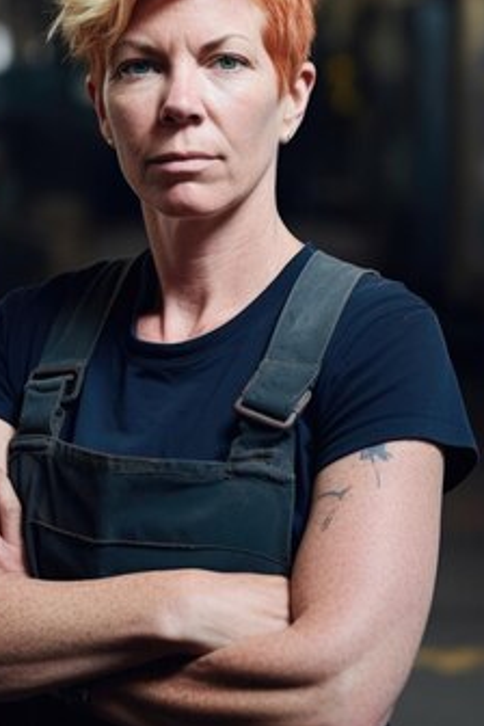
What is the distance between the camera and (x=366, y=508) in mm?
1812

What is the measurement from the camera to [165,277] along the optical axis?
1998mm

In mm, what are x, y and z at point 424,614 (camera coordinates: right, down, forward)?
(193, 266, 1837)

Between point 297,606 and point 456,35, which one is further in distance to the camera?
point 456,35

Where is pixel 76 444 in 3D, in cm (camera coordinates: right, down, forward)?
(-19, 9, 194)

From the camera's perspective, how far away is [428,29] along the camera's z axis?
11.1m

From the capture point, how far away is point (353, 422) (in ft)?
6.04

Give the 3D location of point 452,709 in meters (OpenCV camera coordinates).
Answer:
(0.60, 1.00, 5.00)

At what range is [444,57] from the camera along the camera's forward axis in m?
10.8

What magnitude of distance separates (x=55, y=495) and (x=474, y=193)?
8881 mm

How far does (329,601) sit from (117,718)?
26cm

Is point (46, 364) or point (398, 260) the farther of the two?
point (398, 260)

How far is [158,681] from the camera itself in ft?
5.95

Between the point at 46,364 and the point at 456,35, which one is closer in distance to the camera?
the point at 46,364

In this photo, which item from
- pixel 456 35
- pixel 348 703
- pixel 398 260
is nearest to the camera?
pixel 348 703

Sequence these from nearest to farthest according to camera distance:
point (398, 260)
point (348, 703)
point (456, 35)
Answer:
point (348, 703)
point (456, 35)
point (398, 260)

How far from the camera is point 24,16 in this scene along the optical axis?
2957cm

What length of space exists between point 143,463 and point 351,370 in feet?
0.80

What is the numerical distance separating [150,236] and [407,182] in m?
10.1

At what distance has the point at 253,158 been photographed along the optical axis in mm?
1913

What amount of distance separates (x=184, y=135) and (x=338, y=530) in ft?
1.50

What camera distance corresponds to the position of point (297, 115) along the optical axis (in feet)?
6.61

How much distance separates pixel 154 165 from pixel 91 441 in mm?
316
